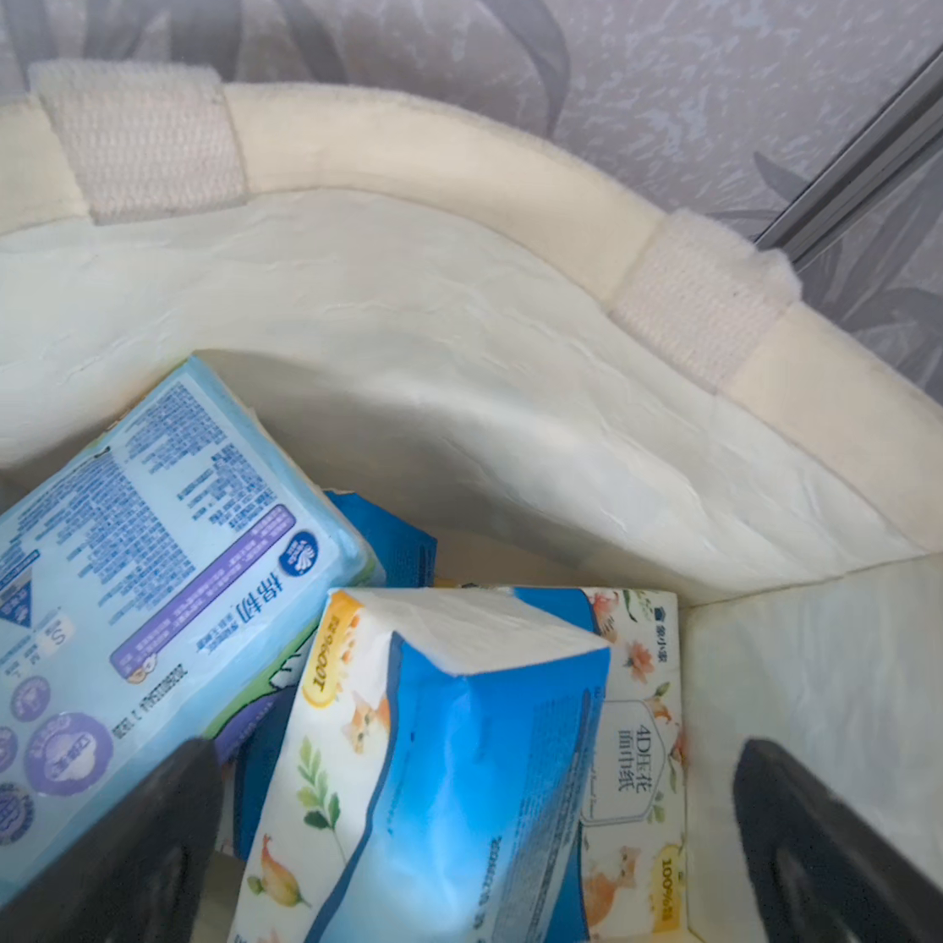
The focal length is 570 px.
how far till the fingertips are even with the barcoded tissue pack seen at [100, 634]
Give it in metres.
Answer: Close to 0.066m.
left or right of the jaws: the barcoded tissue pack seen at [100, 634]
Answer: It's left for the barcoded tissue pack seen at [100, 634].
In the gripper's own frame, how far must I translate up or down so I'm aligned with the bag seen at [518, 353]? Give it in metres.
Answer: The up/down offset of the bag seen at [518, 353] from the tool axis, in gripper coordinates, is 0.021m up.
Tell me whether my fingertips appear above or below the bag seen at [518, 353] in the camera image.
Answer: The fingertips appear below the bag seen at [518, 353] in the camera image.
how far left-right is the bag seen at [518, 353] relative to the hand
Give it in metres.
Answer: It comes to 0.014m to the right.
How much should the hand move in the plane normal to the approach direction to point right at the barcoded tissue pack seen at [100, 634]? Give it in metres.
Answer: The alignment correction needed for the barcoded tissue pack seen at [100, 634] in the gripper's frame is 0.114m to the left and 0.038m down.
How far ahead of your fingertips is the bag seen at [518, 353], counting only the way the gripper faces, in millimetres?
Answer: Something like 135mm.
